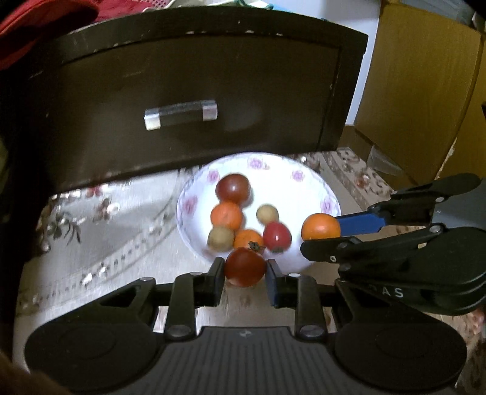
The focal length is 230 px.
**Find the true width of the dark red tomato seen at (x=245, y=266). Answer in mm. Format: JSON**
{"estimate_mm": 26}

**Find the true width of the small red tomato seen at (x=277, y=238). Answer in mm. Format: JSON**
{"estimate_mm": 29}

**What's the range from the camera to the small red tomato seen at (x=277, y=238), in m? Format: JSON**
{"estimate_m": 0.219}

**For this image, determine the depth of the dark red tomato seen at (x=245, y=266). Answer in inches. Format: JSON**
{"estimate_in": 5.6}

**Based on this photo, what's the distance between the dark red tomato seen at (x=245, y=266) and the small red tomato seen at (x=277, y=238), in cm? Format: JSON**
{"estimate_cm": 8.4}

